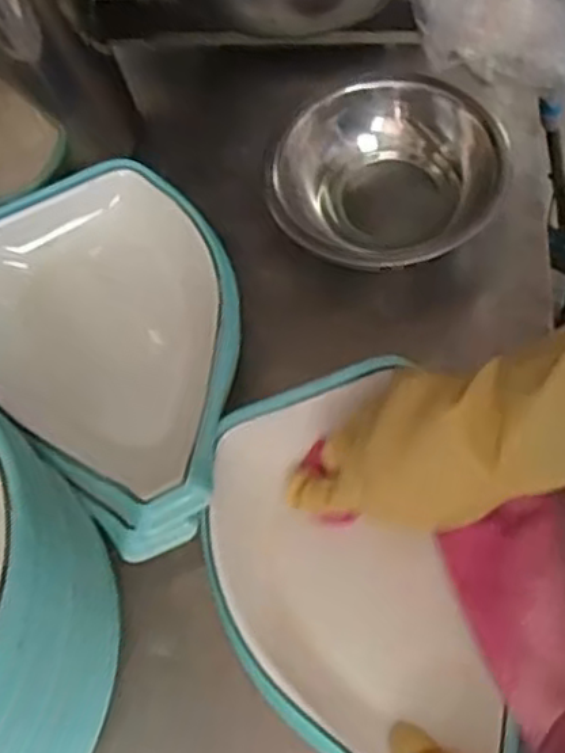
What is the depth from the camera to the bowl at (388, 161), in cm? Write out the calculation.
Edges: (266, 172), (507, 172)
Physical size across the view ≈ 17.6 cm
Apparent size = 507 - 266 = 241 px
Focal length ≈ 890 px
Distance from the camera = focal length · physical size / apparent size = 890 · 17.6 / 241 = 65.0 cm
